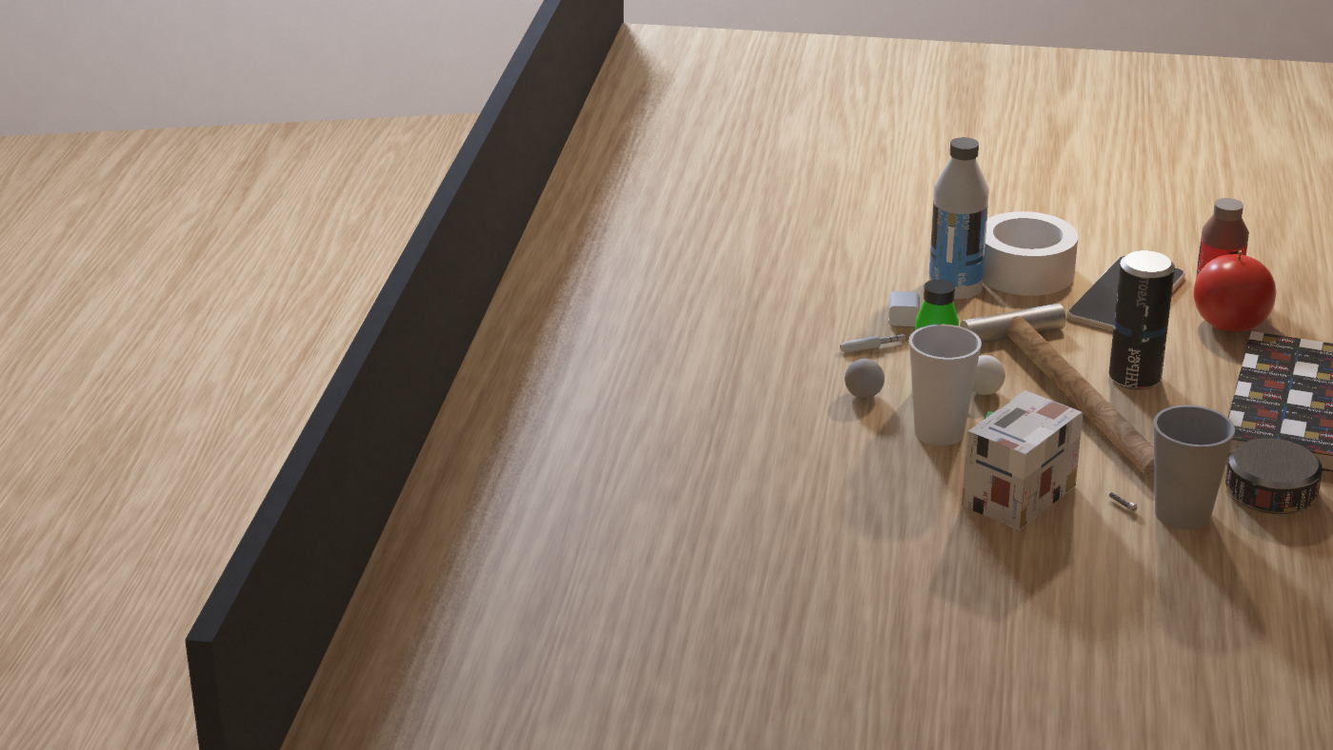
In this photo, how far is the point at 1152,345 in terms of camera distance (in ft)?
7.70

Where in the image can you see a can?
[1141, 320]

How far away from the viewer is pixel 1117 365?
236.9cm

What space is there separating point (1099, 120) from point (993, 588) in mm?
1043

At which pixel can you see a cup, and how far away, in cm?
[1189, 463], 211.1 cm

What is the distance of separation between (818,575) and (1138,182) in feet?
3.00

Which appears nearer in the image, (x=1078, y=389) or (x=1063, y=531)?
(x=1063, y=531)

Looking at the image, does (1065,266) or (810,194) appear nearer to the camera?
(1065,266)

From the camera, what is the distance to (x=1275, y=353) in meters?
2.40

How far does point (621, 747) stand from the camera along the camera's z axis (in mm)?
1887

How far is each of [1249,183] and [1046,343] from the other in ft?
1.73

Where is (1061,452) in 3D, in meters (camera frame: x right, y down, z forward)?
(0.363, 0.071, 2.169)

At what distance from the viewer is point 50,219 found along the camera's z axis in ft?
15.77

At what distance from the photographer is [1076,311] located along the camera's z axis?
2500 millimetres

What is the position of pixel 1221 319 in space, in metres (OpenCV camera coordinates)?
(0.575, -0.058, 2.447)

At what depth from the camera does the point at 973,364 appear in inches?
88.22

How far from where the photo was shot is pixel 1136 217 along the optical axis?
8.902 feet

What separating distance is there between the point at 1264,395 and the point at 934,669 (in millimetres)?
557

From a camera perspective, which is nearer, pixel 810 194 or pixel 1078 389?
pixel 1078 389
